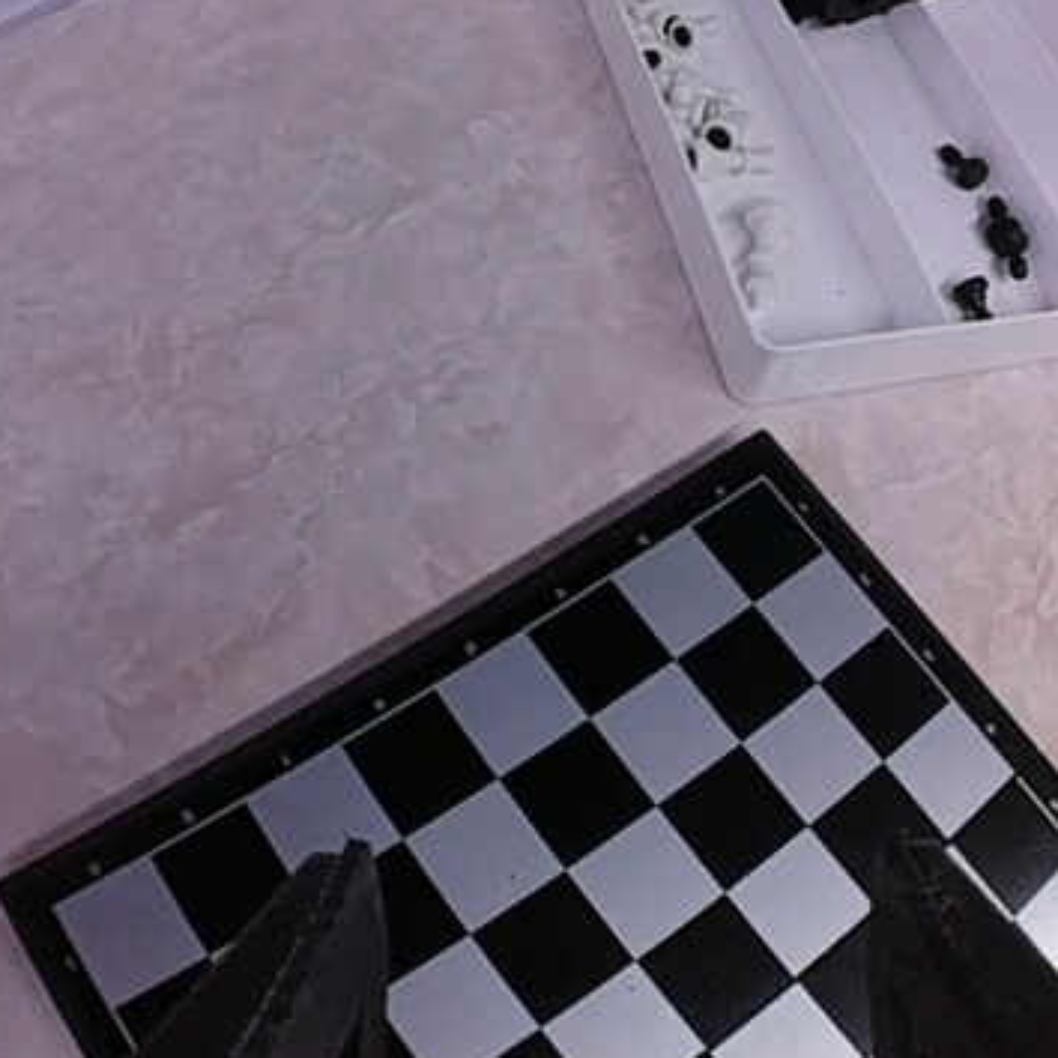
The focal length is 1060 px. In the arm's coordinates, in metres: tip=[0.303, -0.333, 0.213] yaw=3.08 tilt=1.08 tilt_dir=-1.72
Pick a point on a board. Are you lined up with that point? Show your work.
Board: at (623, 784)
Going straight down, the gripper lands at: (513, 981)
Gap right in the image ≈ 0.030 m
Gap up in the image ≈ 0.056 m
Image right, in the arm's axes = (cos(yaw), sin(yaw)) = (cos(3.08), sin(3.08)) = (-0.998, 0.062)
Image up, in the arm's axes = (-sin(yaw), cos(yaw)) = (-0.062, -0.998)
Move = gap right × image right + gap up × image up = 0.030 × (-0.998, 0.062) + 0.056 × (-0.062, -0.998) = (-0.033, -0.054) m
Goal = tip + move = (0.303, -0.333) + (-0.033, -0.054) = (0.270, -0.387) m
Length of the move = √((-0.033)² + (-0.054)²) = 0.063 m
Lined up (within 0.02 m)? 0.063 ≥ 0.02, so no
